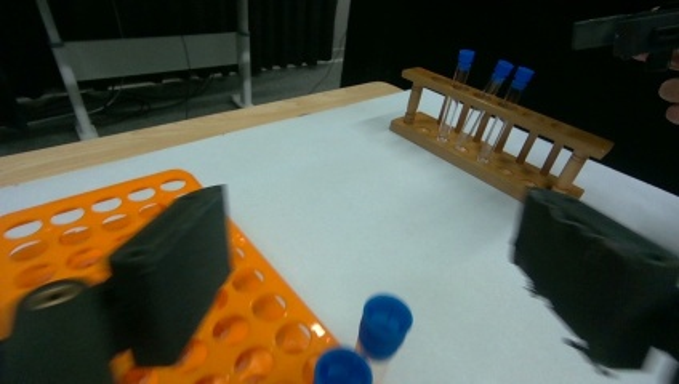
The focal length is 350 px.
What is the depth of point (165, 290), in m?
0.06
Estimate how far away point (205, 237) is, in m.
0.08
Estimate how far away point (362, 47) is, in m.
1.47
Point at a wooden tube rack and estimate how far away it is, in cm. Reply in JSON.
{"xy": [513, 175], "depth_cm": 40.5}
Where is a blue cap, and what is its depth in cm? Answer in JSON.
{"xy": [388, 316], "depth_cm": 11.3}
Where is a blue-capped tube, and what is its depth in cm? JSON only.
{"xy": [465, 56], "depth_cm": 39.1}
